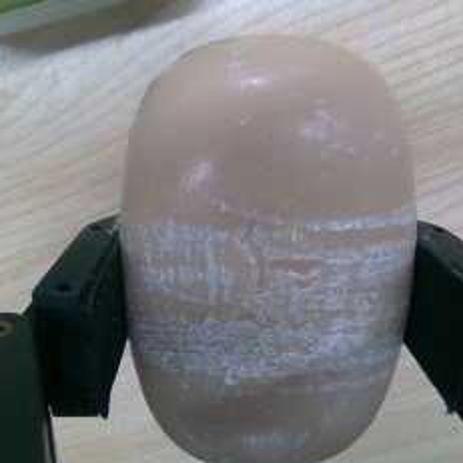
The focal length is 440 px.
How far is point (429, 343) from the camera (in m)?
0.077
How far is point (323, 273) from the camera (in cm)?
6.9
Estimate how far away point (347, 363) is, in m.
0.075
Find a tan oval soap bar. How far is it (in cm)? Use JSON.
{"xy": [271, 223], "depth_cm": 6.6}
